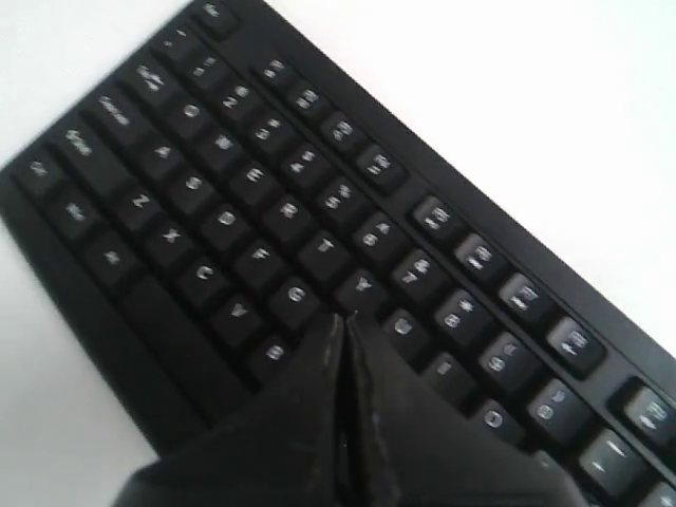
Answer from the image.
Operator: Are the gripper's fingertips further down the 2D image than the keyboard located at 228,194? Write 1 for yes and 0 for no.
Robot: 1
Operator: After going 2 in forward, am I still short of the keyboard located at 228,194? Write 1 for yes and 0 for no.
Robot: 1
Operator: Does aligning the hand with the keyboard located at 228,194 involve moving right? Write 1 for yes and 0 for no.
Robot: 0
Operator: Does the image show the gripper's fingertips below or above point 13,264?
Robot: below
